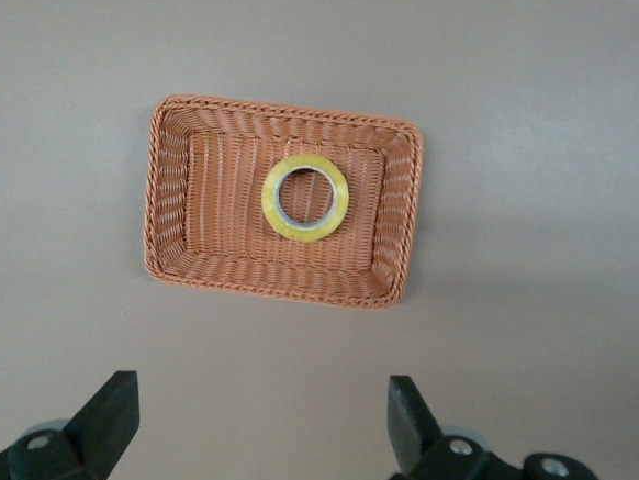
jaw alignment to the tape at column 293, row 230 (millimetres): right 13, up 37
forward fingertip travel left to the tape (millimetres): 397
